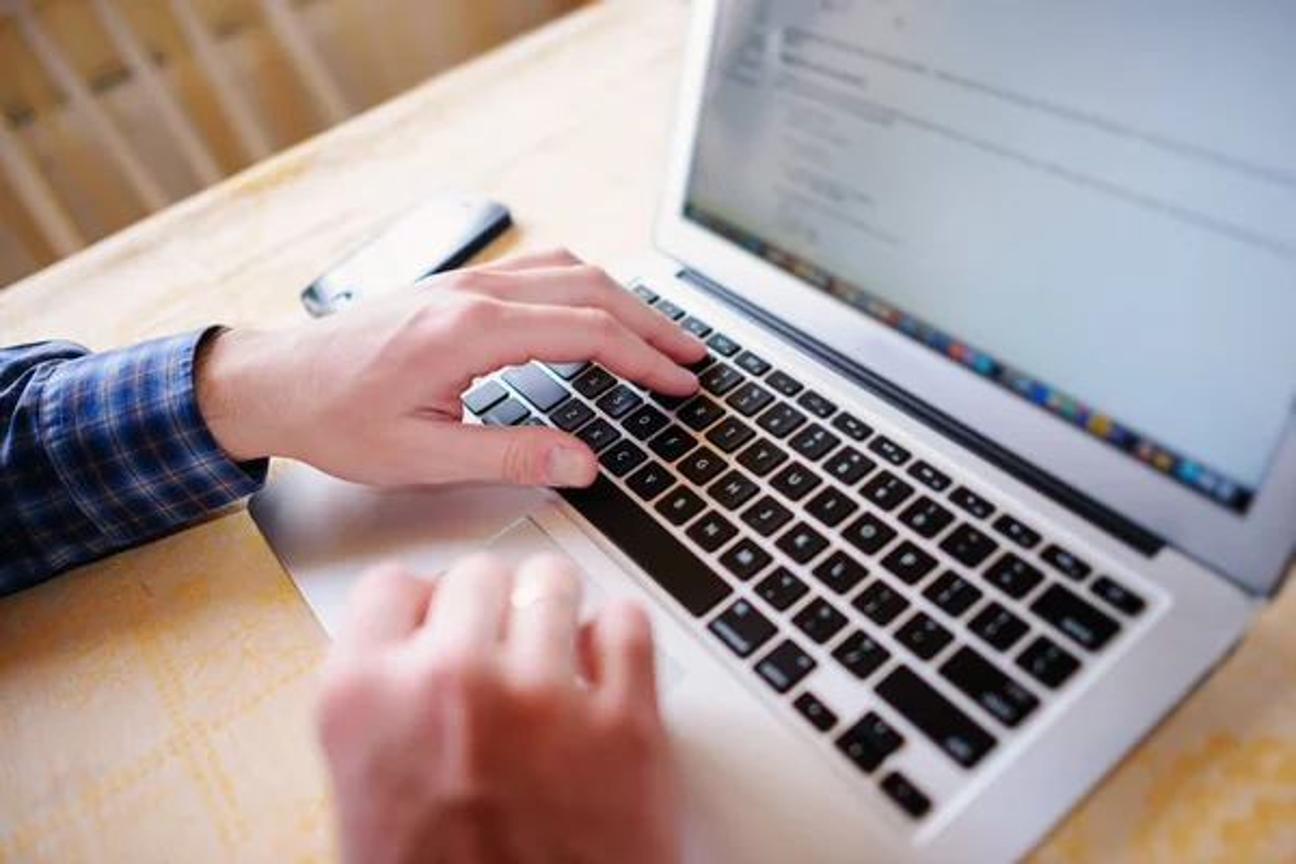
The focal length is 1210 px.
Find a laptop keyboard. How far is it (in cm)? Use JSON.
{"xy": [828, 554], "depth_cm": 43.3}
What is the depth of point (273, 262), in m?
0.66
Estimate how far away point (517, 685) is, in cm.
37.6
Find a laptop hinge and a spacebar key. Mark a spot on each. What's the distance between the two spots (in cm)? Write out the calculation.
Laptop hinge: at (938, 420), depth: about 47.4 cm
Spacebar key: at (649, 545), depth: about 45.5 cm
Offset across the image: about 12.3 cm
Depth offset = 47.4 - 45.5 = 1.9 cm
Total distance = sqrt(offset across the image^2 + depth offset^2) = sqrt(12.3^2 + 1.9^2) = 12.4 cm
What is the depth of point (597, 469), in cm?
48.0
